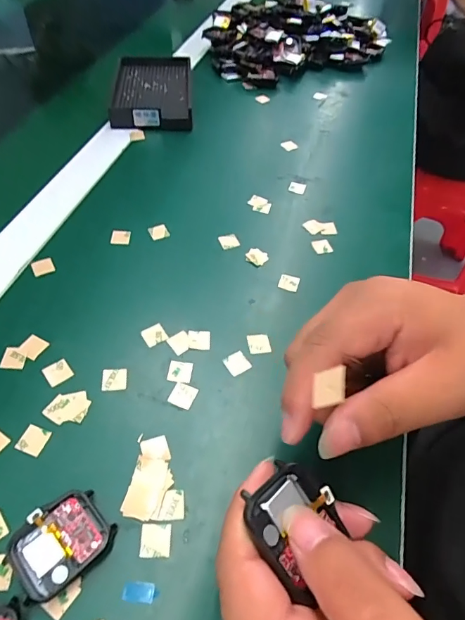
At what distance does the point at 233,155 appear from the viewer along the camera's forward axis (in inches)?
17.34

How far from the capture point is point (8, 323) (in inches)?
11.74

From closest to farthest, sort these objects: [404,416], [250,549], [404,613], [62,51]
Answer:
[404,613]
[250,549]
[404,416]
[62,51]

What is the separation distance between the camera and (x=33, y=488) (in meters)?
0.23

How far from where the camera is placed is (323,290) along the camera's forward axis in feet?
1.10

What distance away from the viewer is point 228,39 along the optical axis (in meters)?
0.58

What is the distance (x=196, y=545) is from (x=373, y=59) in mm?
662

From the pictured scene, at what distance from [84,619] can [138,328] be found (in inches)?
6.65

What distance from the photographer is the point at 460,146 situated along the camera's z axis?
35.73 inches

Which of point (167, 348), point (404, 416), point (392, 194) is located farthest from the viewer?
point (392, 194)

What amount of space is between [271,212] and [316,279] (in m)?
0.09

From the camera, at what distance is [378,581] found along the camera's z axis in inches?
5.69

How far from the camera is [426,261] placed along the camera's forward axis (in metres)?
1.39

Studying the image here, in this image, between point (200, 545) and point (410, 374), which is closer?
point (410, 374)

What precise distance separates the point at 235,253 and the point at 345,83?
36.9cm

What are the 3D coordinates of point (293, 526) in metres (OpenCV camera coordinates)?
(0.024, 0.084, 0.163)

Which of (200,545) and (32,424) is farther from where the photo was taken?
(32,424)

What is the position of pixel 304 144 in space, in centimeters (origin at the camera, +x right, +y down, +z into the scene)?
(8.0, -18.5, 46.9)

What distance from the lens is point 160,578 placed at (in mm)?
210

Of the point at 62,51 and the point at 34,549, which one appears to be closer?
the point at 34,549

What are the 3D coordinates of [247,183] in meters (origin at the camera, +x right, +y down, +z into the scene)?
(0.015, -0.124, 0.410)

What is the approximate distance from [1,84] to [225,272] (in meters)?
1.25

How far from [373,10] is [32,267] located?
3.259 feet
